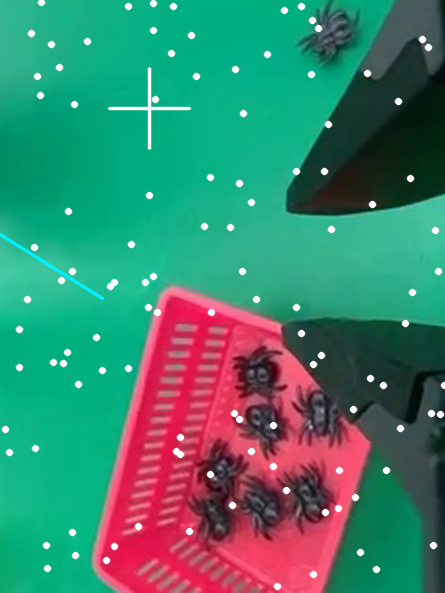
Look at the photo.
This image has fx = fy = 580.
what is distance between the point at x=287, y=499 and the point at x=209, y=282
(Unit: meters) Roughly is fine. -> about 0.13 metres
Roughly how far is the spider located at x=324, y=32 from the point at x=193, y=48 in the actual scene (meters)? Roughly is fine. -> about 0.09 metres
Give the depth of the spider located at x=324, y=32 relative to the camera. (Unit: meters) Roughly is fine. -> about 0.30 metres
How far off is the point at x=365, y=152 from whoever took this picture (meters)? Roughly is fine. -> about 0.07 metres
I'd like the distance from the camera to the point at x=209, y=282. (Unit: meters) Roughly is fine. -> about 0.34 metres
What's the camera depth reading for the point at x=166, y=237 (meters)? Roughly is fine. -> about 0.36 metres
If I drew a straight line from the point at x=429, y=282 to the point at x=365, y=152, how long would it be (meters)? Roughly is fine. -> about 0.21 metres
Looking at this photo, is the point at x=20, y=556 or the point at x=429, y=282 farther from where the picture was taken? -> the point at x=20, y=556
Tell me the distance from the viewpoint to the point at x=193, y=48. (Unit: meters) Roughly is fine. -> about 0.36 metres
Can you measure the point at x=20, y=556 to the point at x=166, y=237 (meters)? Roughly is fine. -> about 0.26 metres
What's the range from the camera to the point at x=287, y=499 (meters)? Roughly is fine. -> about 0.29 metres
